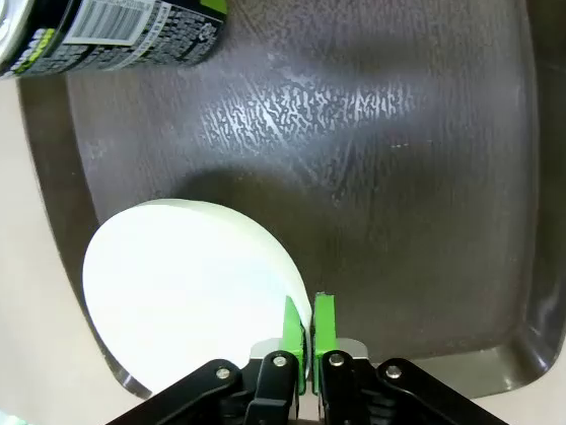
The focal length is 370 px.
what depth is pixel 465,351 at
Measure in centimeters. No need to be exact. Around 20 cm.
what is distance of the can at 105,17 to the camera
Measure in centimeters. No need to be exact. The can at 105,17 sits about 8 cm away.
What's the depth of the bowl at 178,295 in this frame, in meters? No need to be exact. Depth: 0.16 m.
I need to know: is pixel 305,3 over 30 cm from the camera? No.
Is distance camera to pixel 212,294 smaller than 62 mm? No.
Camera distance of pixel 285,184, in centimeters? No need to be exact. The depth is 18 cm.
